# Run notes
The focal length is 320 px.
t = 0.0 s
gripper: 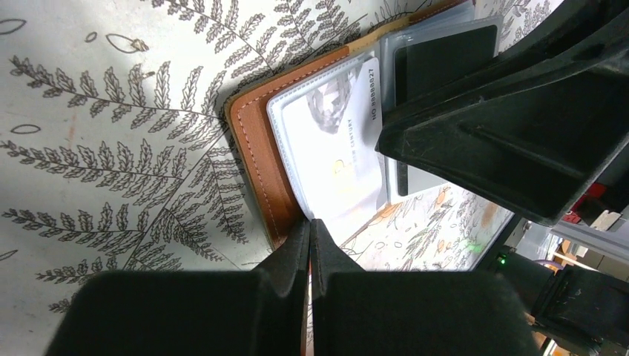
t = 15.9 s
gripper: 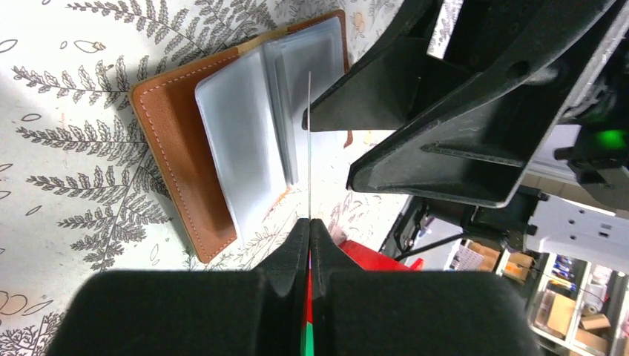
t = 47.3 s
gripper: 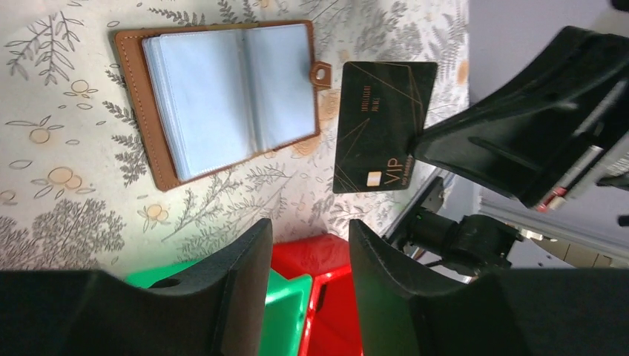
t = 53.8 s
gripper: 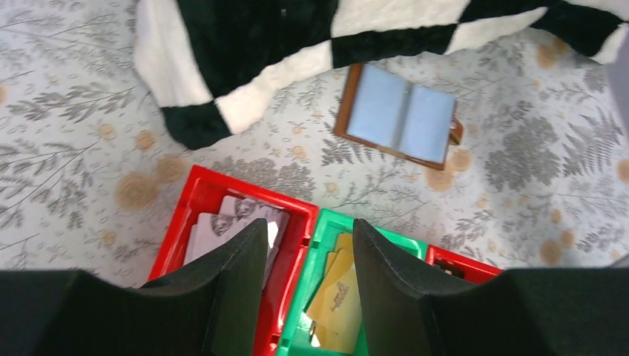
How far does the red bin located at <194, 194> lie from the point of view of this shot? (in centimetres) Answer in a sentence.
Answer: The distance from the camera to the red bin located at <194, 194> is 27.6 centimeters.
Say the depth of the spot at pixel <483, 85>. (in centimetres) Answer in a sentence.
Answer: The image puts the spot at pixel <483, 85> at a depth of 46.2 centimeters.
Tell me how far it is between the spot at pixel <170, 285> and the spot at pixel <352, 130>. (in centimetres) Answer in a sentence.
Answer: In the real scene, the spot at pixel <170, 285> and the spot at pixel <352, 130> are separated by 34.1 centimeters, point to point.
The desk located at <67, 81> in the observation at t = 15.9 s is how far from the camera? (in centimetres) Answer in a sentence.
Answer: Measured from the camera, the desk located at <67, 81> in the observation at t = 15.9 s is 11.5 centimeters away.
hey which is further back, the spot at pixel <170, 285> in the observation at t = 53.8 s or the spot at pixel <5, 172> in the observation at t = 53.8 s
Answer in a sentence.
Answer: Comparing the spot at pixel <5, 172> in the observation at t = 53.8 s and the spot at pixel <170, 285> in the observation at t = 53.8 s, the more distant object is the spot at pixel <5, 172> in the observation at t = 53.8 s.
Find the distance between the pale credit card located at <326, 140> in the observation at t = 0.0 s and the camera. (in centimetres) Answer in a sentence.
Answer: Relative to the camera, the pale credit card located at <326, 140> in the observation at t = 0.0 s sits at a depth of 13.5 centimeters.
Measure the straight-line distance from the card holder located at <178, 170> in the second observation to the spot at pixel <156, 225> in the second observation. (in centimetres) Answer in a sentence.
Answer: As the crow flies, the card holder located at <178, 170> in the second observation to the spot at pixel <156, 225> in the second observation is 3.6 centimeters.
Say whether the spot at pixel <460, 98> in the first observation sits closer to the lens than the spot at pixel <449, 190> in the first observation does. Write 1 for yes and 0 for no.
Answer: 1
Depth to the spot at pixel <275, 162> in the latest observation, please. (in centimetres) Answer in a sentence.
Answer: The image puts the spot at pixel <275, 162> in the latest observation at a depth of 37.1 centimeters.
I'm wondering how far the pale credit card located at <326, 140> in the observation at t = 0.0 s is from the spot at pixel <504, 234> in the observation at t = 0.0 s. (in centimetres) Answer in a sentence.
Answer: The pale credit card located at <326, 140> in the observation at t = 0.0 s lies at a distance from the spot at pixel <504, 234> in the observation at t = 0.0 s of about 38.5 centimeters.
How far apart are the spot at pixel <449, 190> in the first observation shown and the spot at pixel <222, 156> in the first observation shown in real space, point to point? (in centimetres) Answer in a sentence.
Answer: As the crow flies, the spot at pixel <449, 190> in the first observation shown to the spot at pixel <222, 156> in the first observation shown is 20.8 centimeters.
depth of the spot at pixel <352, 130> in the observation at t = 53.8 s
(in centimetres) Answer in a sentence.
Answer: The spot at pixel <352, 130> in the observation at t = 53.8 s sits 39.0 centimeters from the camera.
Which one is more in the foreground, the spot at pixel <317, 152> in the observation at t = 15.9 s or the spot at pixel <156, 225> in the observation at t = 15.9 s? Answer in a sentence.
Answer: Between the spot at pixel <317, 152> in the observation at t = 15.9 s and the spot at pixel <156, 225> in the observation at t = 15.9 s, the one more in the foreground is the spot at pixel <156, 225> in the observation at t = 15.9 s.
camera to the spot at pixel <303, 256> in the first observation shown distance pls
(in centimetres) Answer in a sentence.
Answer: The camera sees the spot at pixel <303, 256> in the first observation shown at a depth of 9.8 centimeters.
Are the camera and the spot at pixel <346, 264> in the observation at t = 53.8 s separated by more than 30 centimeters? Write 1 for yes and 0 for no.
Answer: 1
